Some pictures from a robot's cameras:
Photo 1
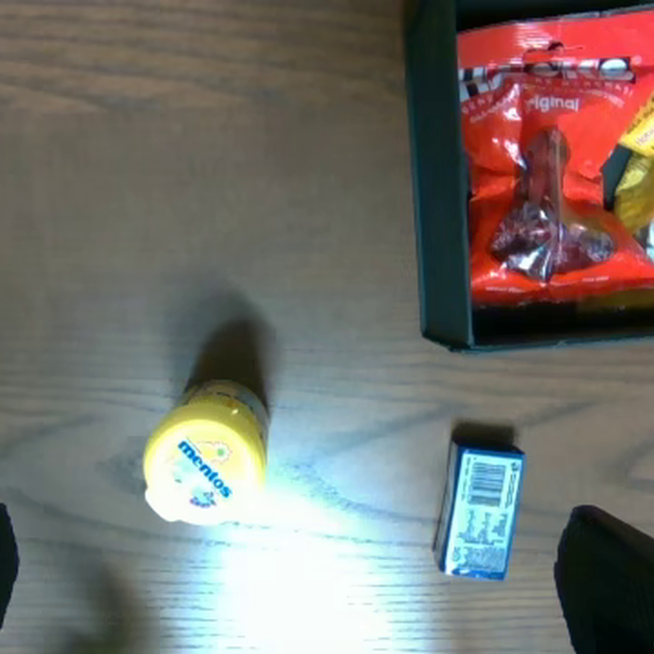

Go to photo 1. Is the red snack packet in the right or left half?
right
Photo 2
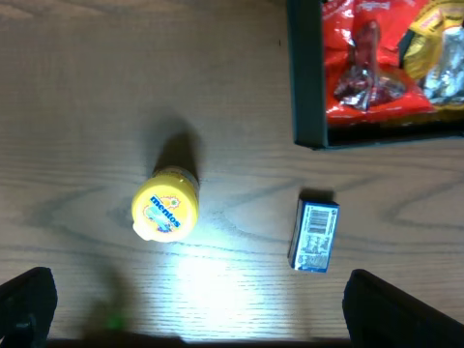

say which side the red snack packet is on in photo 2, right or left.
right
